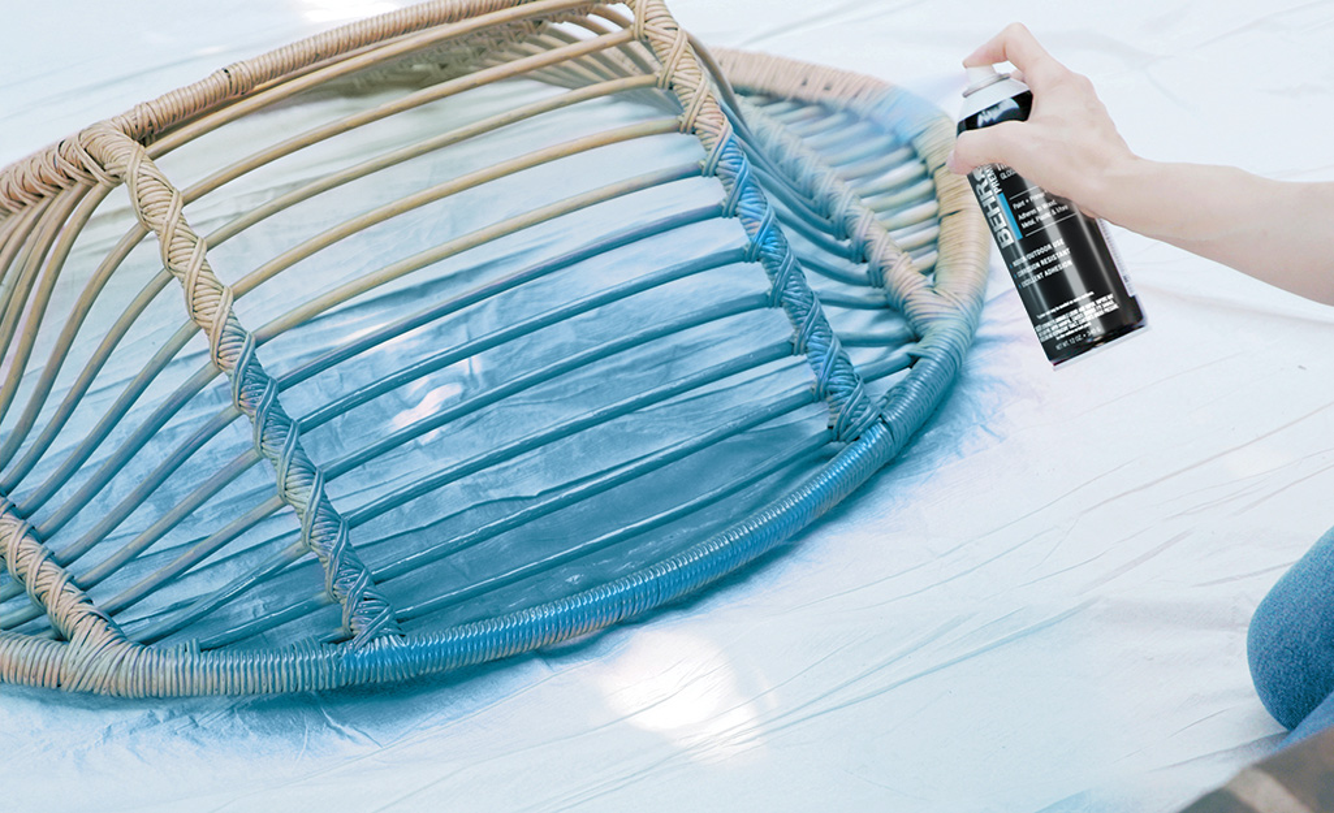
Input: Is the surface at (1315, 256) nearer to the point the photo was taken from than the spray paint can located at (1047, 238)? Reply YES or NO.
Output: YES
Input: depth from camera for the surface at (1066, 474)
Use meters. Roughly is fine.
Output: Depth: 1.29 meters.
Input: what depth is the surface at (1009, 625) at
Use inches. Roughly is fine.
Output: Close to 46 inches.
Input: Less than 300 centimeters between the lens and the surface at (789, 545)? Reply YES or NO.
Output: YES
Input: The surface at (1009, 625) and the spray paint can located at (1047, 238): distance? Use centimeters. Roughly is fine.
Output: Close to 27 centimeters.
